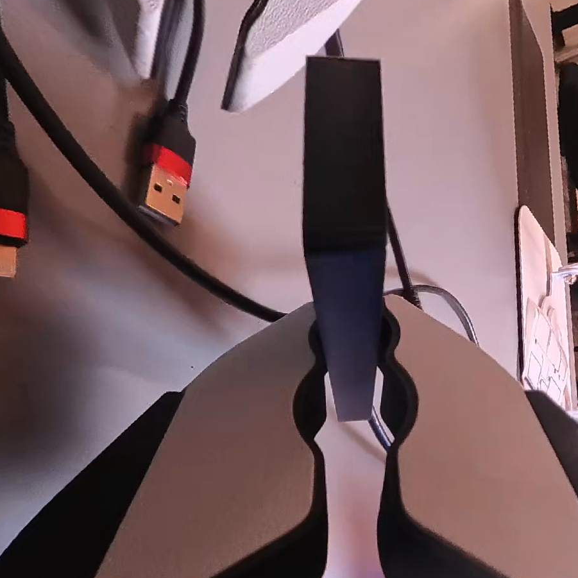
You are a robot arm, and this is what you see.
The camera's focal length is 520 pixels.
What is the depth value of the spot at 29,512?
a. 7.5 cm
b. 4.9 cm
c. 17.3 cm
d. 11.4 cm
d.
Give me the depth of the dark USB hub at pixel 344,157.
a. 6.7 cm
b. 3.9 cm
a.
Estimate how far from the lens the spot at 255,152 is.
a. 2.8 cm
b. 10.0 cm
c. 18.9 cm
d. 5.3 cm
c.
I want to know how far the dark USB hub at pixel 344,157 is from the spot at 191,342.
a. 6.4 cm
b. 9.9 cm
b.
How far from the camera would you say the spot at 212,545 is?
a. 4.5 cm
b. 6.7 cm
b.
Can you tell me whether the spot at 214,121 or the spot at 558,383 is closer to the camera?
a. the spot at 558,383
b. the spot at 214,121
b.
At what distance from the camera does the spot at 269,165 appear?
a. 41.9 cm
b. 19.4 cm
b.
